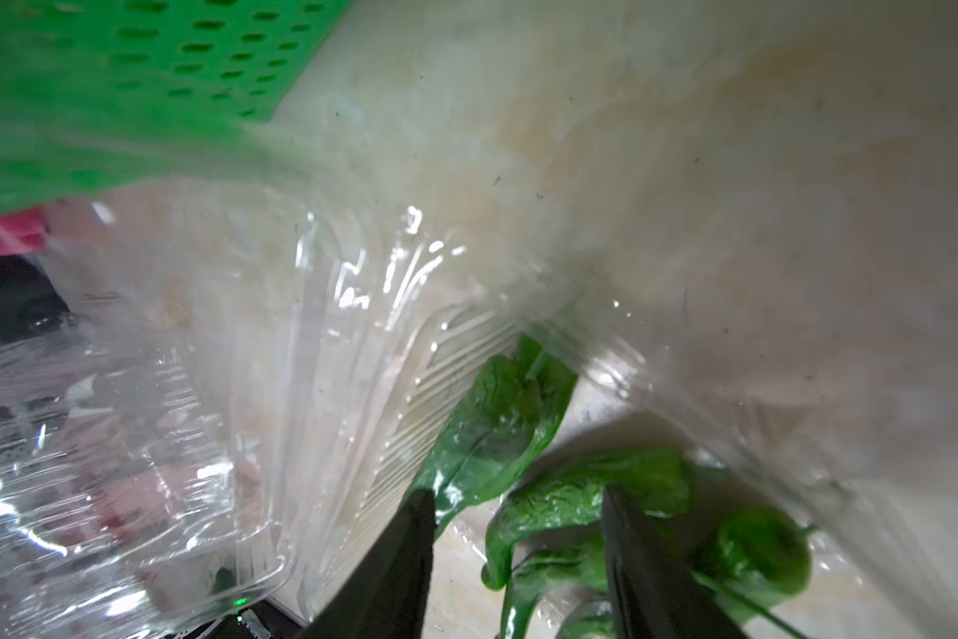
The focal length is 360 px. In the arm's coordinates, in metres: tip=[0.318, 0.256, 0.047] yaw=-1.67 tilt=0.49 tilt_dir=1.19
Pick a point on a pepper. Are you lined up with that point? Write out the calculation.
Pepper: at (558, 500)
Spot straight below the gripper: (564, 432)
Offset right in the image ≈ 0.004 m
Offset up in the image ≈ -0.013 m
Image right, in the arm's axes = (cos(yaw), sin(yaw)) = (cos(-1.67), sin(-1.67)) = (-0.099, -0.995)
Image up, in the arm's axes = (-sin(yaw), cos(yaw)) = (0.995, -0.099)
Move = offset right × image right + offset up × image up = 0.004 × (-0.099, -0.995) + (-0.013) × (0.995, -0.099) = (-0.013, -0.003) m
Goal = tip + move = (0.318, 0.256) + (-0.013, -0.003) = (0.305, 0.253) m
Length of the move = √((-0.013)² + (-0.003)²) = 0.013 m
Lined up (within 0.02 m)? 0.013 < 0.02, so yes
